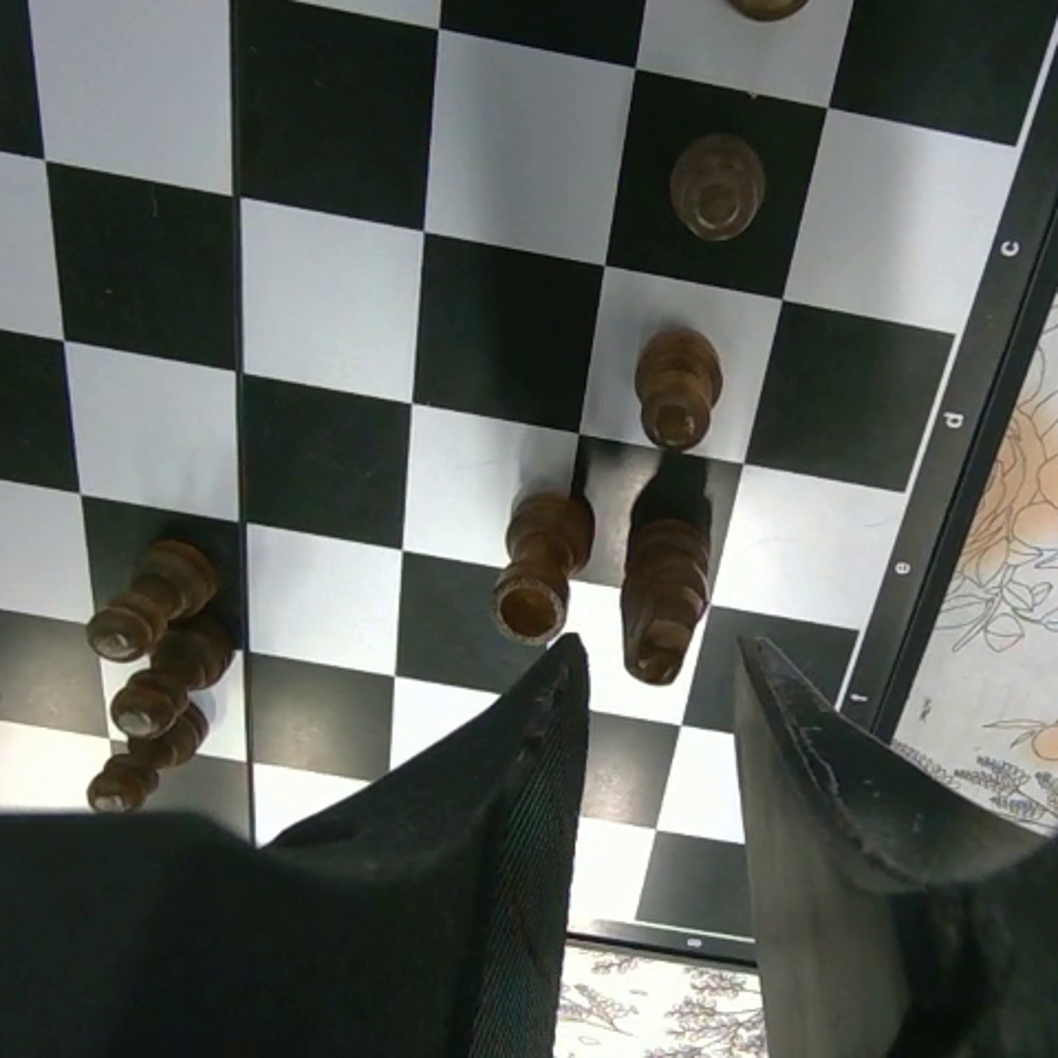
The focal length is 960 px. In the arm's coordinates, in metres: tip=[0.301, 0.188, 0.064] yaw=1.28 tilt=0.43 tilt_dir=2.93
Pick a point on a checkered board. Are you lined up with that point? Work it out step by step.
Checkered board: at (329, 265)
Going straight down, the gripper lands at: (665, 631)
Offset right in the picture ≈ -0.060 m
Offset up in the picture ≈ 0.053 m
Picture right, in the arm's axes = (cos(yaw), sin(yaw)) = (cos(1.28), sin(1.28)) = (0.287, 0.958)
Picture up, in the arm's axes = (-sin(yaw), cos(yaw)) = (-0.958, 0.287)
Move = offset right × picture right + offset up × picture up = -0.060 × (0.287, 0.958) + 0.053 × (-0.958, 0.287) = (-0.068, -0.042) m
Goal = tip + move = (0.301, 0.188) + (-0.068, -0.042) = (0.233, 0.146) m
Distance to move = √((-0.068)² + (-0.042)²) = 0.080 m
Lined up (within 0.02 m)? 0.080 ≥ 0.02, so no
